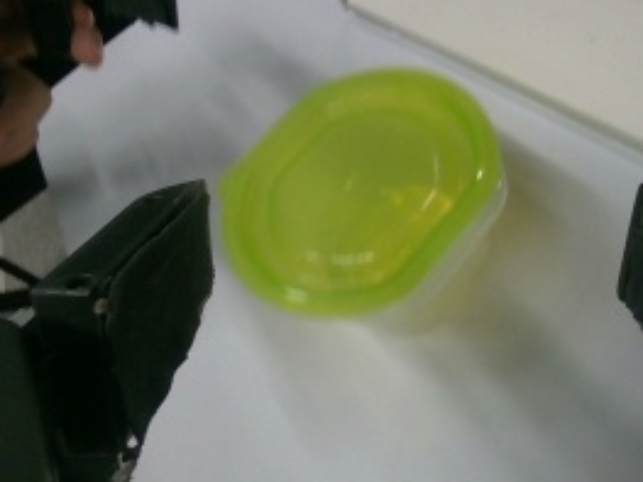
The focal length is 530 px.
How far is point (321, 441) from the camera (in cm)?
20.2
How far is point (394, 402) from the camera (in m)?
0.200
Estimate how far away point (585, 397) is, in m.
0.175
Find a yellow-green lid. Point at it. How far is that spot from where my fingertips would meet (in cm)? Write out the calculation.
Where the fingertips would meet: pixel (405, 219), depth ≈ 11.2 cm
Yellow-green lid: pixel (367, 189), depth ≈ 19.2 cm
Forward = object depth − fingertip depth = 19.2 − 11.2 = 8.0 cm
Right of the fingertips ≈ -0.7 cm
Down from the fingertips ≈ -0.6 cm
Total distance = √(forward² + right² + down²) = √(8.0² + (-0.7)² + (-0.6)²) = 8.1 cm
